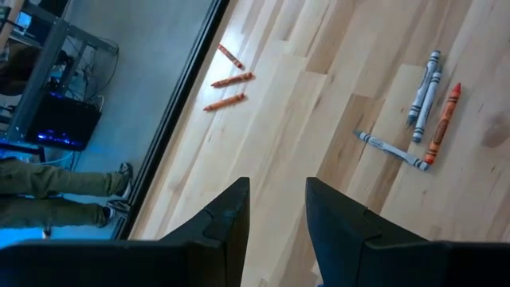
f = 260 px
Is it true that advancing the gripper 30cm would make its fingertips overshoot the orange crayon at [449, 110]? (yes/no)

yes

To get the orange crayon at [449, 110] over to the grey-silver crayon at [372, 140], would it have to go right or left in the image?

left

